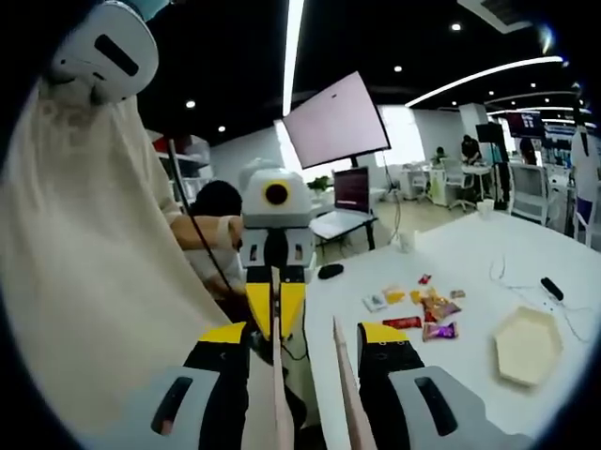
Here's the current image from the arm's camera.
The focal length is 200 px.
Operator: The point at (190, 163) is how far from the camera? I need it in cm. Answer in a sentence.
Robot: The point at (190, 163) appears at a camera distance of 233.8 cm.
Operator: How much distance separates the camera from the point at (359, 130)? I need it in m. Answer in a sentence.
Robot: In this image, the depth of the point at (359, 130) is roughly 0.734 m.
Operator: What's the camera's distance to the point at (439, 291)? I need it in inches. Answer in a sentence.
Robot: From the lens, the point at (439, 291) is about 17.9 in away.
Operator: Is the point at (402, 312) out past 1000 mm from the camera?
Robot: No
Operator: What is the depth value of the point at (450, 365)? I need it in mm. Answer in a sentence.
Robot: The range from the camera to the point at (450, 365) is 240 mm.
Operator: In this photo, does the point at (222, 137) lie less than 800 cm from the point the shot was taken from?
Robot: Yes
